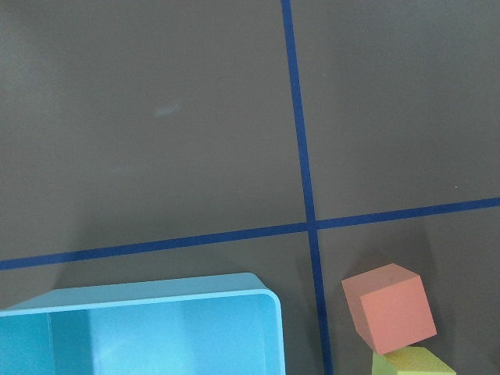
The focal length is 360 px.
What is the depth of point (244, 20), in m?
0.399
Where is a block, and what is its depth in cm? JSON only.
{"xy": [386, 297], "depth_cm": 35.1}
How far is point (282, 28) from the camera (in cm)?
40.1
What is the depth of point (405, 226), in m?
0.411
